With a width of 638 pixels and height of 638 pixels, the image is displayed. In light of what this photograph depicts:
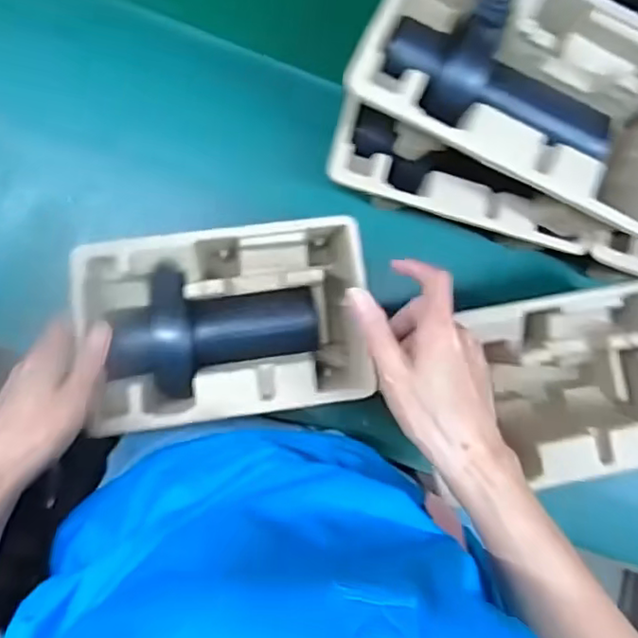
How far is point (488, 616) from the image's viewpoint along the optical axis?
261 mm

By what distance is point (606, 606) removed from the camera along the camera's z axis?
1.221 feet

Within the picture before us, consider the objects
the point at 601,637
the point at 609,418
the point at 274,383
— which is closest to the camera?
the point at 601,637

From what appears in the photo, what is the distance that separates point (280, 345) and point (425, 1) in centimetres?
29.8

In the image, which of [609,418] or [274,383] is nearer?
[274,383]

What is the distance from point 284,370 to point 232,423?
0.204 ft

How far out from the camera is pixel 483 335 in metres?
0.51

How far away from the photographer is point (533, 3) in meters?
0.40

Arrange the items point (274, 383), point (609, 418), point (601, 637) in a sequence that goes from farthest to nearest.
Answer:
point (609, 418) → point (274, 383) → point (601, 637)

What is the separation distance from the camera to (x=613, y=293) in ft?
1.67

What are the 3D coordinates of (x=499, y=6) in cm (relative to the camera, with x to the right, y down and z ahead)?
(12.6, -21.9, 39.7)

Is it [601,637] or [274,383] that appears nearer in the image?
[601,637]

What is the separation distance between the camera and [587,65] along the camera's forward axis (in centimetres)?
42.2

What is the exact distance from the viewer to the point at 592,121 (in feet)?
1.42

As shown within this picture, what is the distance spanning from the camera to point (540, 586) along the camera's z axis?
1.212 ft

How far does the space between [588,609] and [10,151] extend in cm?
66.1

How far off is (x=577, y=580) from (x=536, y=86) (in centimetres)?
31.9

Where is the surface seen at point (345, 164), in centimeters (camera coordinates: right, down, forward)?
(2.3, -13.0, 49.1)

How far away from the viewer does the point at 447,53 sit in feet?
1.30

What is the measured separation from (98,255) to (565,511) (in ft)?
1.80

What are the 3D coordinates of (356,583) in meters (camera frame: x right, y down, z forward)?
(0.015, 0.097, 0.256)

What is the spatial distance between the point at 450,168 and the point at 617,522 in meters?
0.43
